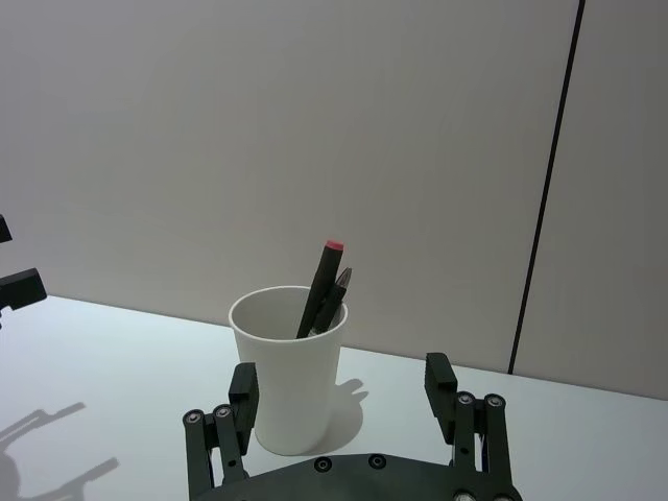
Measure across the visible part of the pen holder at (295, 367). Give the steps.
Physical span ≈ 13.1 cm
Edges: (265, 448), (293, 286)
Span in the image = √((293 − 265)² + (448 − 286)²) = 164 px
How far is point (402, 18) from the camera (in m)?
0.335
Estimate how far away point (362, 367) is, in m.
0.421
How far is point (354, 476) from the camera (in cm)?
10.5
